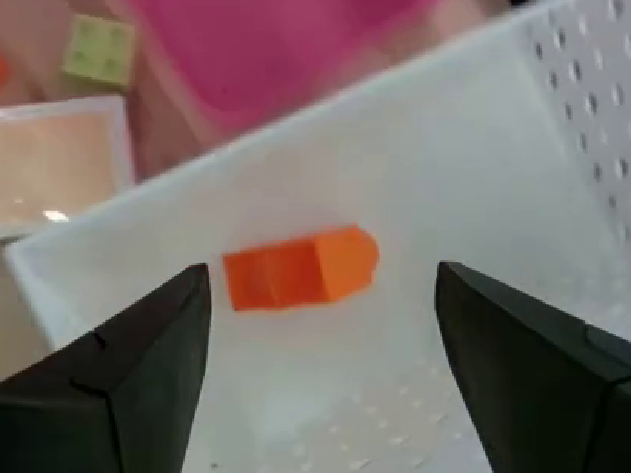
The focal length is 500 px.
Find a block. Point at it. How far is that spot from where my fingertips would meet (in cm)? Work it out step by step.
Where the fingertips would meet: pixel (336, 295), depth ≈ 10.9 cm
Block: pixel (99, 56), depth ≈ 25.7 cm
Forward = object depth − fingertip depth = 25.7 − 10.9 = 14.8 cm
Right of the fingertips ≈ -10.8 cm
Down from the fingertips ≈ -9.8 cm
Distance = √(forward² + right² + down²) = √(14.8² + (-10.8)² + (-9.8)²) = 20.8 cm
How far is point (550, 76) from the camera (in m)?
0.296
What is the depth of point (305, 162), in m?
0.289
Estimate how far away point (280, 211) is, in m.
0.285
